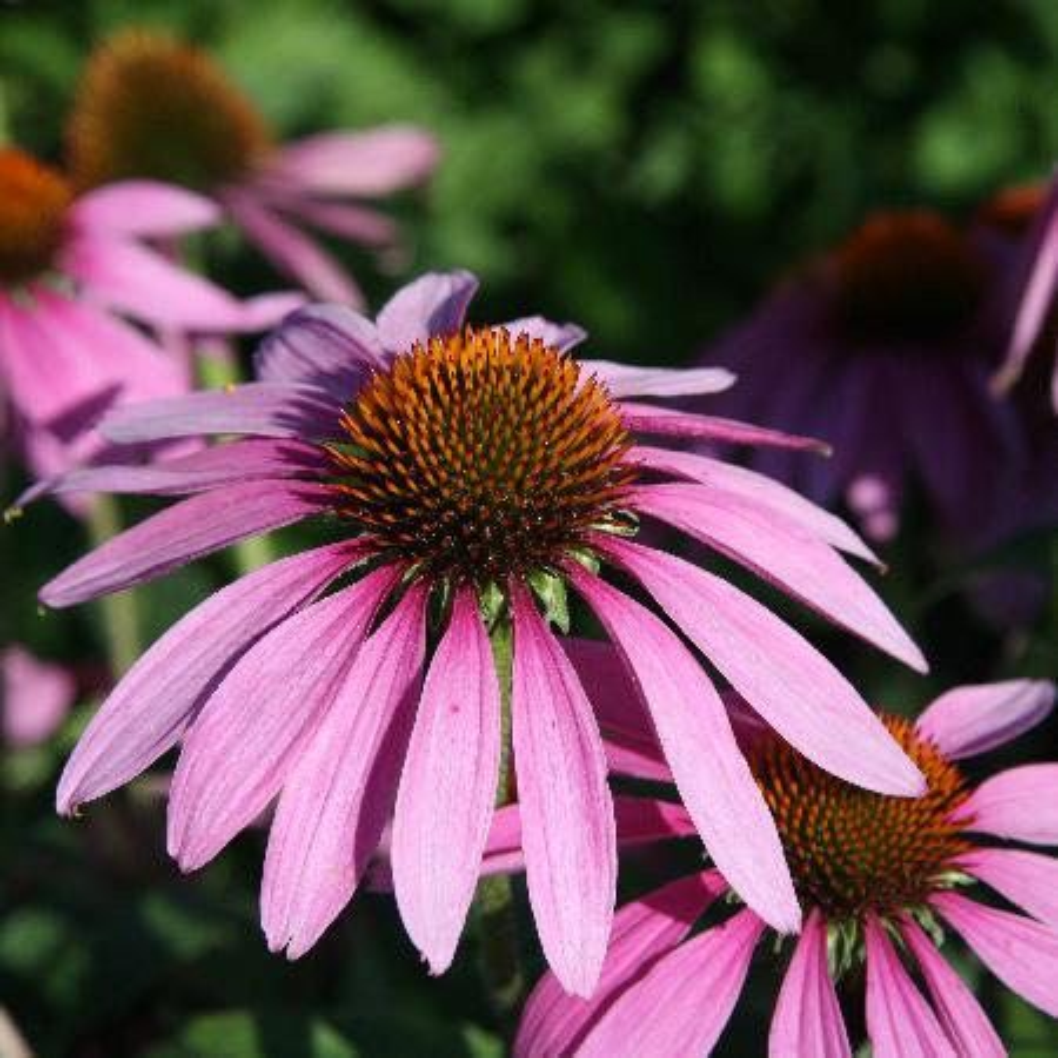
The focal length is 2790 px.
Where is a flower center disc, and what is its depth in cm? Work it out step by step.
Location: (483, 457)
Opposite edges: (337, 464), (626, 450)
Size in the image = √((626 - 337)² + (464 - 450)²) = 289 px
Real size ≈ 3.3 cm
Distance from the camera = focal length · real size / size in the image = 2790 · 3.3 / 289 = 31.9 cm
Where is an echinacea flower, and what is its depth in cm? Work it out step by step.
Location: (464, 570)
Opposite edges: (55, 584), (922, 661)
Size in the image = √((922 - 55)² + (661 - 584)²) = 870 px
Real size ≈ 9.3 cm
Distance from the camera = focal length · real size / size in the image = 2790 · 9.3 / 870 = 29.8 cm
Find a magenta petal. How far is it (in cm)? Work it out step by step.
Location: (563, 802)
Opposite edges: (520, 586), (586, 995)
Size in the image = √((586 - 520)² + (995 - 586)²) = 414 px
Real size ≈ 4.1 cm
Distance from the camera = focal length · real size / size in the image = 2790 · 4.1 / 414 = 27.6 cm
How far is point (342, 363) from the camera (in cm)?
34.1
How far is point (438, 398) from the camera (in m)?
0.32
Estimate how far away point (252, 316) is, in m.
0.41
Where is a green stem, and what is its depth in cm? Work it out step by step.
Location: (497, 885)
Opposite edges: (501, 1016), (506, 617)
Size in the image = √((506 - 501)² + (1016 - 617)²) = 399 px
Real size ≈ 4.5 cm
Distance from the camera = focal length · real size / size in the image = 2790 · 4.5 / 399 = 31.5 cm
